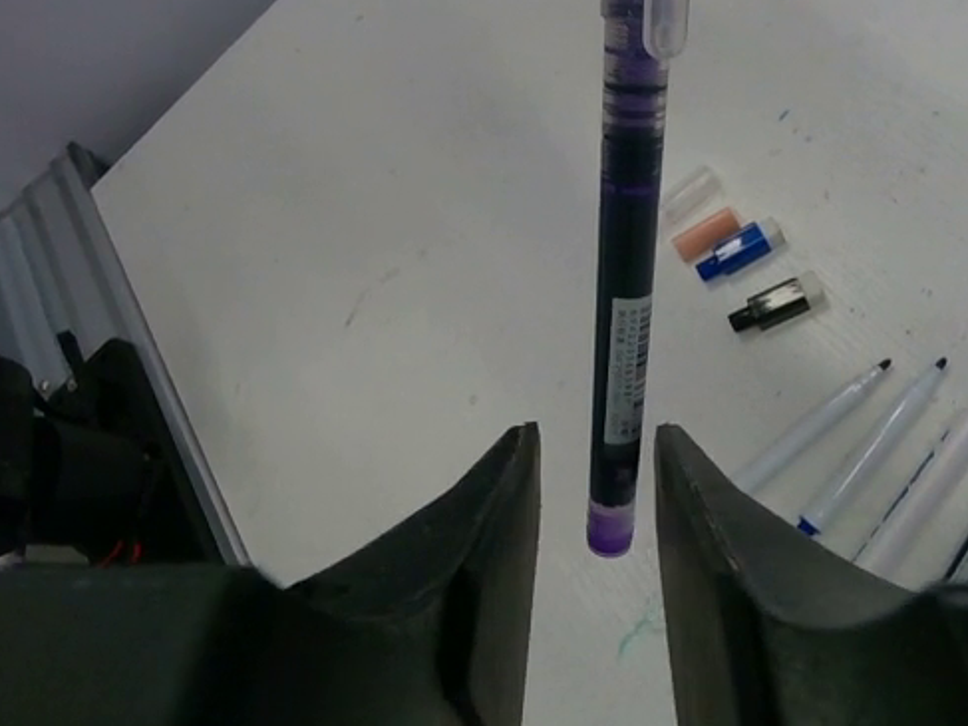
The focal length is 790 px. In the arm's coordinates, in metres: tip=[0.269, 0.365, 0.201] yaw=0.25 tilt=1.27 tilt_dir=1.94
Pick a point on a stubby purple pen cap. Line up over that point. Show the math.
Stubby purple pen cap: at (611, 526)
Going straight down, the gripper lands at: (774, 515)
Error right in the picture ≈ 0.001 m
Error up in the picture ≈ -0.022 m
Picture right, in the arm's axes = (cos(yaw), sin(yaw)) = (cos(0.25), sin(0.25)) = (0.969, 0.247)
Picture up, in the arm's axes = (-sin(yaw), cos(yaw)) = (-0.247, 0.969)
Move = error right × picture right + error up × picture up = 0.001 × (0.969, 0.247) + (-0.022) × (-0.247, 0.969) = (0.006, -0.021) m
Target = tip + move = (0.269, 0.365) + (0.006, -0.021) = (0.275, 0.344) m
Distance to move = √(0.006² + (-0.021)²) = 0.022 m
Lined up before moving (within 0.02 m)? 0.022 ≥ 0.02, so no
